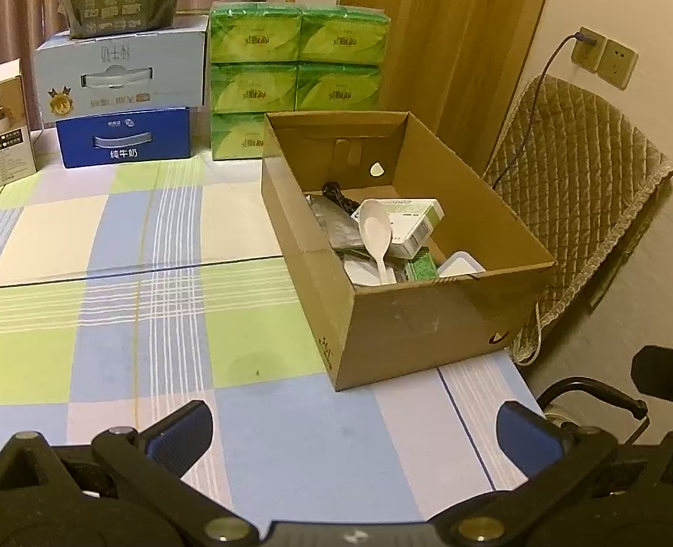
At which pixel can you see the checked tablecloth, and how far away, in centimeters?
(67, 324), 40.7 centimeters

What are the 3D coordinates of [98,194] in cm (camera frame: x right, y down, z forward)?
(-35.9, -12.2, 57.7)

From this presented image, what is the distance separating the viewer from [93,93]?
549 mm

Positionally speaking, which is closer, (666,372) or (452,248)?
(666,372)

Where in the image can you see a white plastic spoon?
(377, 229)

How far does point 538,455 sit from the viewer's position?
0.322 feet

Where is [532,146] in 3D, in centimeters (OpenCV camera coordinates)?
(44.4, -29.5, 89.3)

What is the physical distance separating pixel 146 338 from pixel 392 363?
0.25 m

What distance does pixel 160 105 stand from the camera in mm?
599

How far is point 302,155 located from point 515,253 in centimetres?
31.8

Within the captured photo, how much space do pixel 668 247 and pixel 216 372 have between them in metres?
0.80

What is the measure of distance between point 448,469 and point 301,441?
133mm

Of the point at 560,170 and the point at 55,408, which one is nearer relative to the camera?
the point at 55,408

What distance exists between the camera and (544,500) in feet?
0.20

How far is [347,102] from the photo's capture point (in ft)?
2.14

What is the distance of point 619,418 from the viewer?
76.1 centimetres

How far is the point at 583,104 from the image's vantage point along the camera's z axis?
748mm

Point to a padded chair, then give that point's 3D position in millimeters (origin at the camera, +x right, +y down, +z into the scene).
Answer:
(575, 183), at (489, -194, 786)

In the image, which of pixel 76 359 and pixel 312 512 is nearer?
pixel 312 512

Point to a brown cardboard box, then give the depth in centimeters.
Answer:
[417, 312], 35.1 centimeters

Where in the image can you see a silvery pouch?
(335, 222)

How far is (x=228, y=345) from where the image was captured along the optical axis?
42.1cm
